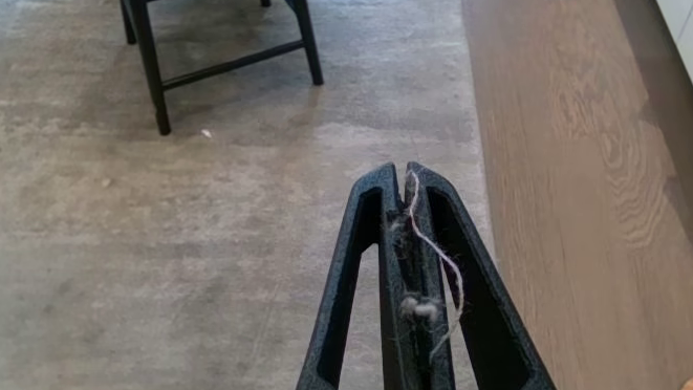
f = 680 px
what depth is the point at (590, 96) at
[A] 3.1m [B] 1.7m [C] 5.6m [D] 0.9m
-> [B] 1.7m
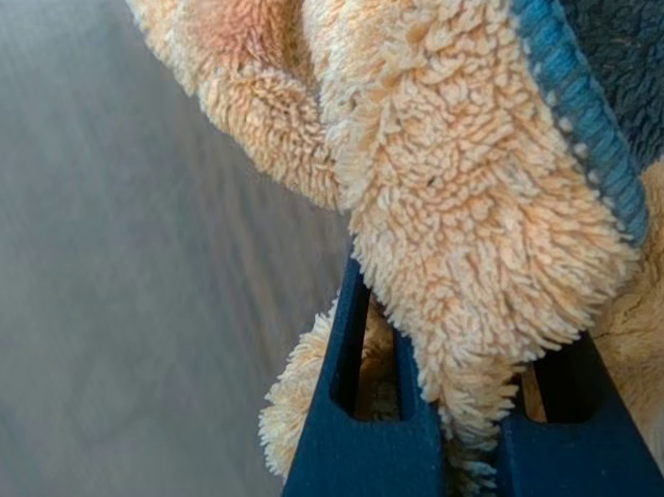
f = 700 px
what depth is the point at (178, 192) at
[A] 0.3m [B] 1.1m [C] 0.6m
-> [A] 0.3m
